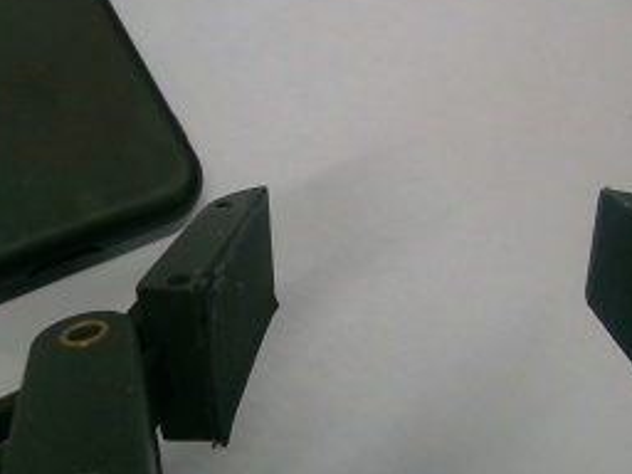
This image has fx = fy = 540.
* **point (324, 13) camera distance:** 19 cm.
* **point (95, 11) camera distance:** 15 cm.
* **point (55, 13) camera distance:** 14 cm.
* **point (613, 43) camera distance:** 24 cm.
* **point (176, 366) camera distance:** 7 cm.
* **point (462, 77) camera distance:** 20 cm.
